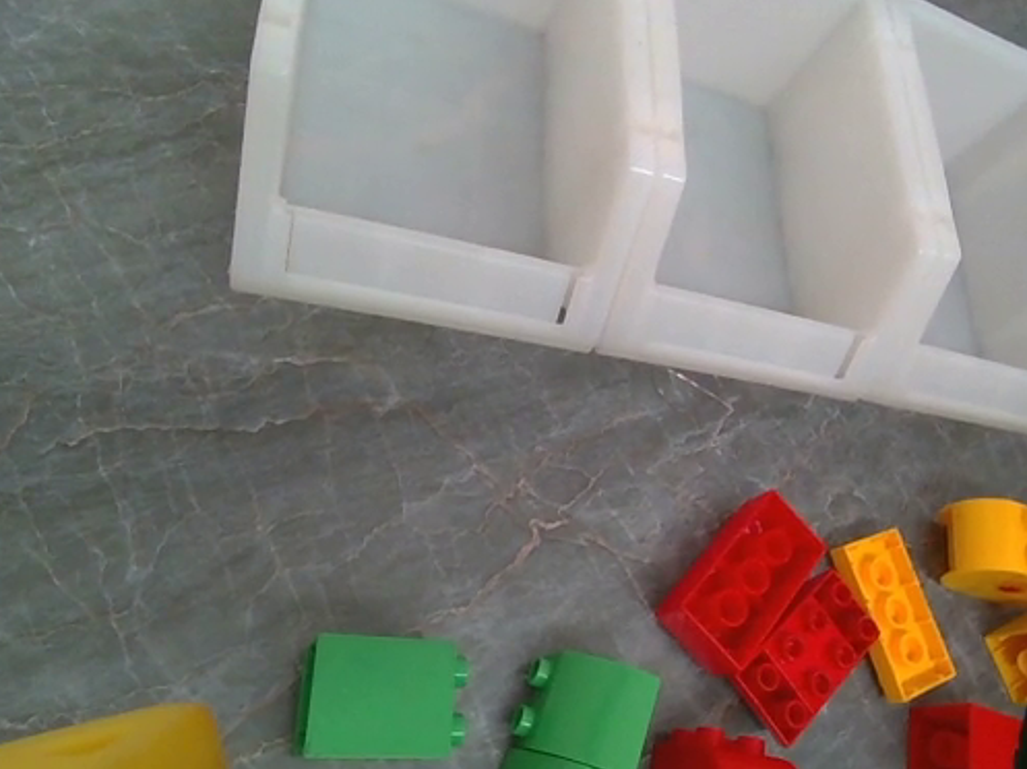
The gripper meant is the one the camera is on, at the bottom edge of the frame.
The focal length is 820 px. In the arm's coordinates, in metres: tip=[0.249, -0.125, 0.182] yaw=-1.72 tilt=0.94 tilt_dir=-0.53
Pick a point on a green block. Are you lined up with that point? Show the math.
Green block: pixel (377, 695)
Going straight down, the gripper lands at: (372, 763)
Gap right in the picture ~ -0.001 m
Gap up in the picture ~ 0.017 m
Picture right, in the arm's axes = (cos(yaw), sin(yaw)) = (cos(-1.72), sin(-1.72)) = (-0.149, -0.989)
Picture up, in the arm's axes = (-sin(yaw), cos(yaw)) = (0.989, -0.149)
Move = gap right * picture right + gap up * picture up = -0.001 * (-0.149, -0.989) + 0.017 * (0.989, -0.149) = (0.017, -0.002) m
New position = tip + move = (0.249, -0.125) + (0.017, -0.002) = (0.266, -0.127) m
Distance to move = sqrt(0.017**2 + (-0.002)**2) = 0.017 m
Lined up (within 0.02 m)? 0.017 < 0.02, so yes
